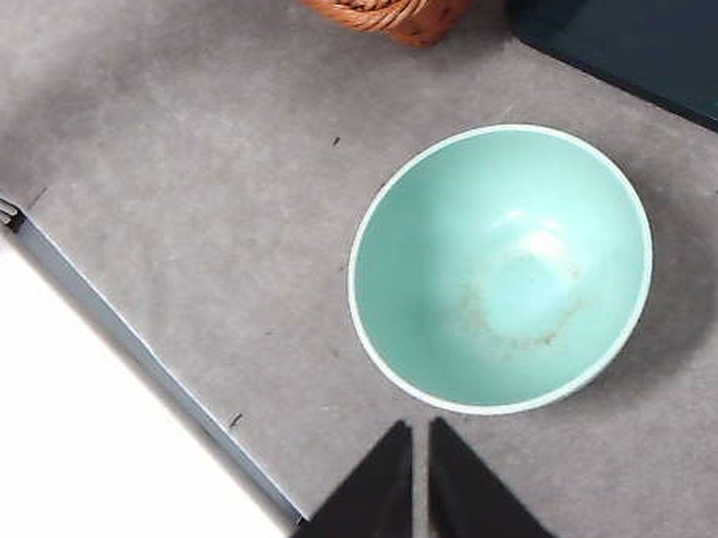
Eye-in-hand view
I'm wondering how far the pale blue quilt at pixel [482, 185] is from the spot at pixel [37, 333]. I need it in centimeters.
I don't see any pale blue quilt in this image.
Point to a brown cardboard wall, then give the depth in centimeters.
I don't see any brown cardboard wall in this image.
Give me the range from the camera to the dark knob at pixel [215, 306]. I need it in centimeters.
I don't see a dark knob.
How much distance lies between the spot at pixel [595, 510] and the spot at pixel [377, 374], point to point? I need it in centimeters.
11.4 centimetres.
